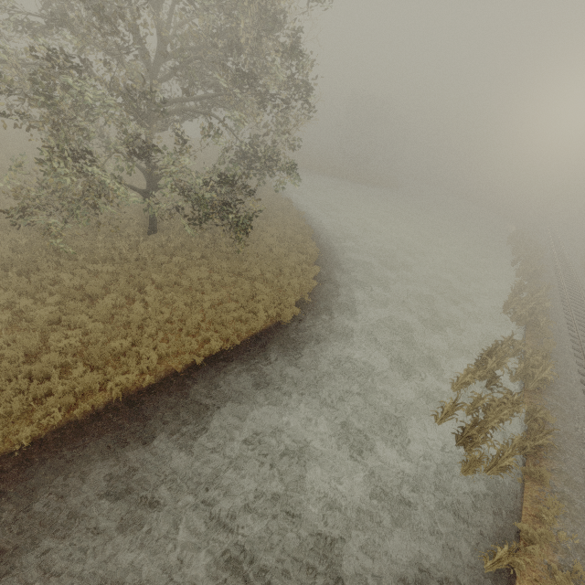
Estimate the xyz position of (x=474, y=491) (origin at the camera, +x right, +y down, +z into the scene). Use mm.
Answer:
(6020, 6563, 9656)

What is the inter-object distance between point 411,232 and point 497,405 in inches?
965

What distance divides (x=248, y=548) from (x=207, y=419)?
3.51m

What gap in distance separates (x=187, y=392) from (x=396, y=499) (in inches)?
287

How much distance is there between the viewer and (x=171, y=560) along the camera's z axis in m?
6.48

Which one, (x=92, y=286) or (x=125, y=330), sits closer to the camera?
(x=125, y=330)

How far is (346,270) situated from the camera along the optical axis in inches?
810

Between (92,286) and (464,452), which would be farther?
(92,286)

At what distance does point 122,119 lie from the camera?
37.7 feet

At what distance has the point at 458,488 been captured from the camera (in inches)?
378

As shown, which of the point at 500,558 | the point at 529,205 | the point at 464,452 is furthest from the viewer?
the point at 529,205

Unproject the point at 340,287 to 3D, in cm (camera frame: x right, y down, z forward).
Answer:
(300, -31, 1830)

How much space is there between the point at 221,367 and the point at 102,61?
10.8 m

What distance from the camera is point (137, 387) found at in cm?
941

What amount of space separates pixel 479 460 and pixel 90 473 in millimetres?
11324

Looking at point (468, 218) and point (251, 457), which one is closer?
point (251, 457)

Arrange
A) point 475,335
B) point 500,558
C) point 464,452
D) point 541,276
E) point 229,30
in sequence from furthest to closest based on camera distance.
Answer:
1. point 541,276
2. point 475,335
3. point 229,30
4. point 464,452
5. point 500,558

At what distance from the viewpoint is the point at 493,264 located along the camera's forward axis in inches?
1235

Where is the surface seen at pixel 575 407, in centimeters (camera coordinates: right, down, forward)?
(1303, 528, 1347)
